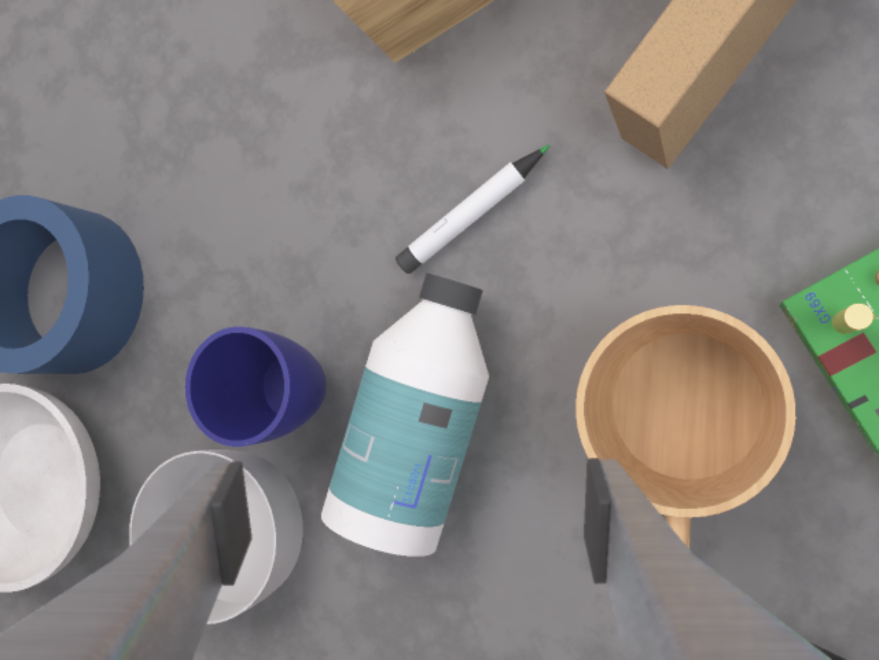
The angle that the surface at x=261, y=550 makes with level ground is 0°.
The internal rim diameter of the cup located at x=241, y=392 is 5 cm.
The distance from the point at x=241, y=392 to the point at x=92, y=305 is 10 cm.
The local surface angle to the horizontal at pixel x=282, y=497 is 86°.
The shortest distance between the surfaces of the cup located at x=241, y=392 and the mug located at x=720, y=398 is 14 cm.
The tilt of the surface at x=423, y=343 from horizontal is 34°.
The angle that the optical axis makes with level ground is 71°.
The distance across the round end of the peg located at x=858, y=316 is 1 cm.
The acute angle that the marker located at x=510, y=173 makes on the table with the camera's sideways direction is 36°.
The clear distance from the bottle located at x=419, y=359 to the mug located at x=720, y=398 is 5 cm.
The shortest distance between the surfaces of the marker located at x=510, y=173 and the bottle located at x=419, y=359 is 2 cm.
